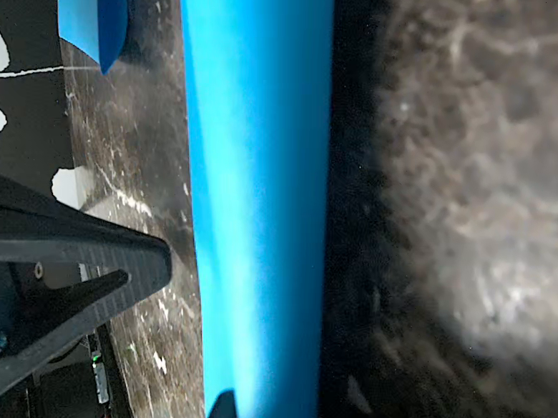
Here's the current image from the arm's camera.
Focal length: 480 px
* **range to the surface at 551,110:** 1.9 in
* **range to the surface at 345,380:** 3.9 in
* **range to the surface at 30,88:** 25.5 in
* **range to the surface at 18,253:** 6.5 in
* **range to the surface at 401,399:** 3.3 in
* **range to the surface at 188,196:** 6.8 in
